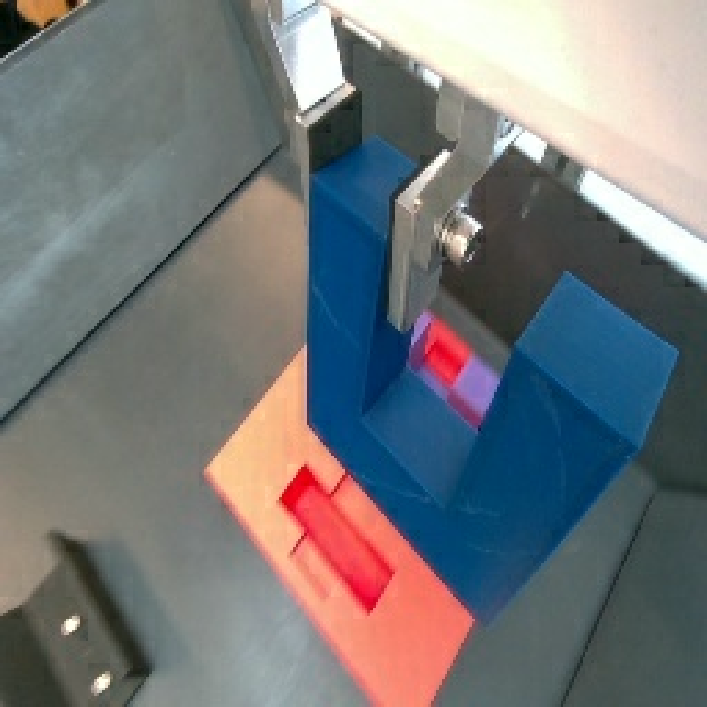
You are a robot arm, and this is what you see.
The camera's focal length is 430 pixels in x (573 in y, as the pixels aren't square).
### Relative to the camera, is point (512, 211) nearer than point (131, 75)?
yes

### Guess how far point (470, 550) is from the lens. (Unit: inches) No need to be exact.
6in

### Check the photo: how much farther is point (78, 191) than point (318, 222)? (Unit: inches) No need to be exact.
14in

### Tell me how far it is between point (131, 75) and point (512, 211). (Unit: inches) No need to be exact.
17in

### how far away is point (664, 506) from the camera in this shot
(Unit: inches) No need to be exact.
16in

### Need depth of point (172, 578) from the camera. (Unit: inches) No need to be exact.
16in

### Judging from the image, how far is point (172, 578) from point (664, 506)? (Unit: inches) No need to be exact.
18in

### For the log: distance between point (318, 222) and point (78, 191)? (Unit: inches) No need to be exact.
18in

